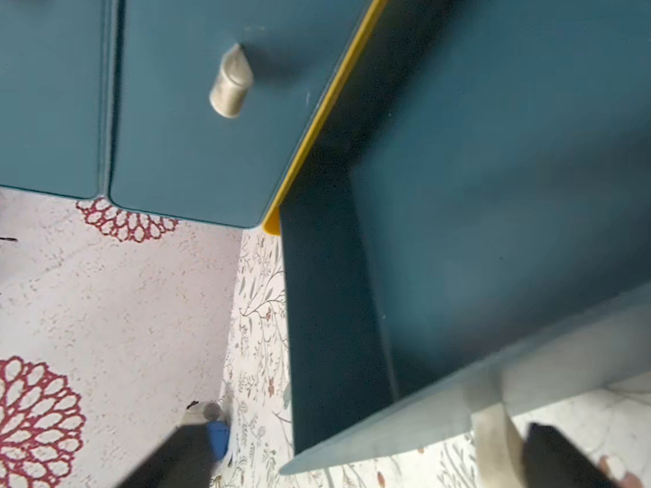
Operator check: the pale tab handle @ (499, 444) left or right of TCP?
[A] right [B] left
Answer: A
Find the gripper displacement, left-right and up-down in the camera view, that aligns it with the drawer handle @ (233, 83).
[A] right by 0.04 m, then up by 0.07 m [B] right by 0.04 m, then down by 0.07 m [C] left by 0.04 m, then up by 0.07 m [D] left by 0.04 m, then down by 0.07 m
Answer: C
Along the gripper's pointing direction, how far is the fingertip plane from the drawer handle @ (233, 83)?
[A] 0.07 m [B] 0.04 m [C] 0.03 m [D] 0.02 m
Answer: A
